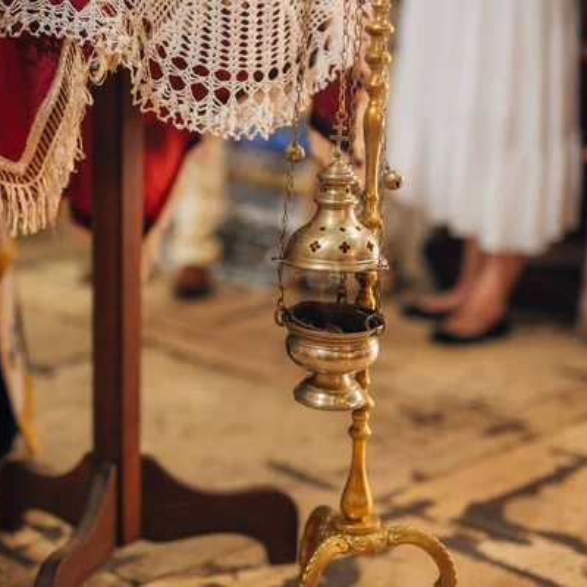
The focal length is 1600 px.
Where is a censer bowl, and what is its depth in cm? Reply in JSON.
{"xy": [330, 352], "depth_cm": 156.2}
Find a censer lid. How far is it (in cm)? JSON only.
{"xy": [335, 229], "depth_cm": 155.7}
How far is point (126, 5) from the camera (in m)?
1.556
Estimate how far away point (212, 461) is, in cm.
221.6
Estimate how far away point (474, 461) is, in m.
2.234
